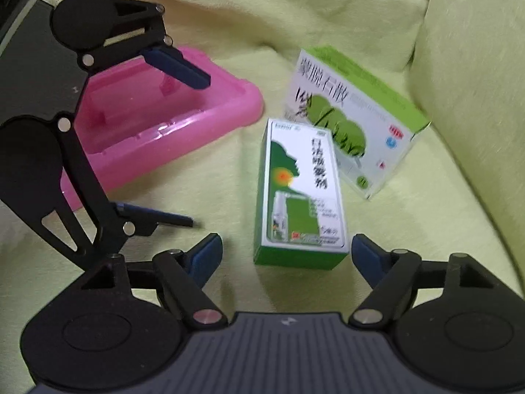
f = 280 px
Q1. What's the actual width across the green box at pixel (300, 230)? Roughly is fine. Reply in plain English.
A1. Around 6 cm, I'd say.

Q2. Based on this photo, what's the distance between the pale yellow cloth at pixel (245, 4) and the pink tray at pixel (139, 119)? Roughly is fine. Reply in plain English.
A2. Somewhere around 19 cm.

